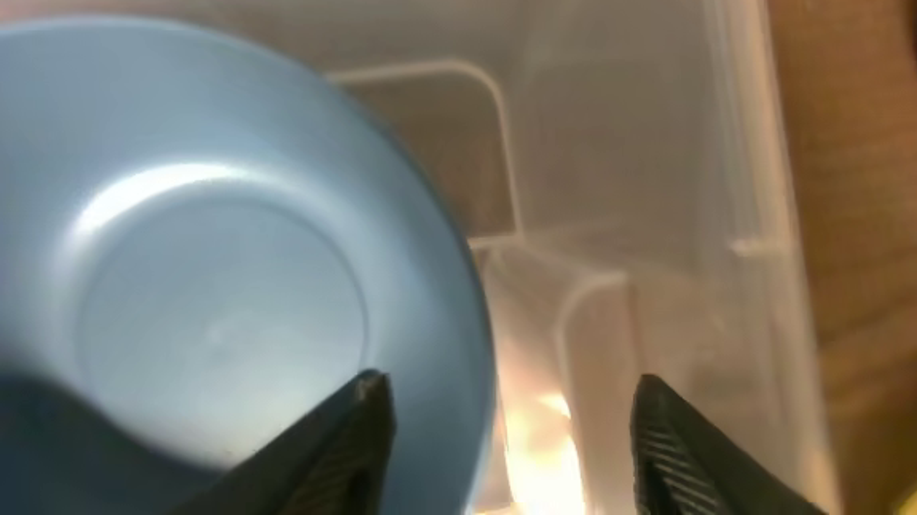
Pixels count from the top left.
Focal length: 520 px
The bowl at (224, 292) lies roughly 131mm from the fingertips.
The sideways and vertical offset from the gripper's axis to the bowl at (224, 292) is 99mm to the left and 25mm down.
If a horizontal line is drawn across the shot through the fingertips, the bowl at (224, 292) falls above it.
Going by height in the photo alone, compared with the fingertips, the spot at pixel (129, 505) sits lower.
